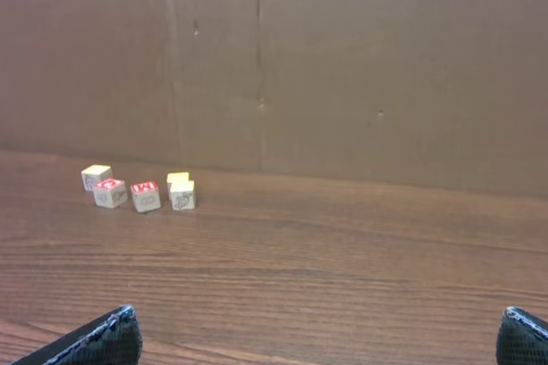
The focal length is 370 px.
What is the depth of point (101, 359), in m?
0.08
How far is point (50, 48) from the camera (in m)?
0.61
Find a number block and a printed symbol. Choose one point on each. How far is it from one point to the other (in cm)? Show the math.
Number block: at (145, 192), depth ≈ 49.6 cm
Printed symbol: at (184, 199), depth ≈ 51.0 cm
Offset across the image ≈ 4.9 cm
Depth offset = 51.0 − 49.6 = 1.4 cm
Distance = √(offset across the image² + depth offset²) = √(4.9² + 1.4²) = 5.1 cm
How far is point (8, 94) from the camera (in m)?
0.66
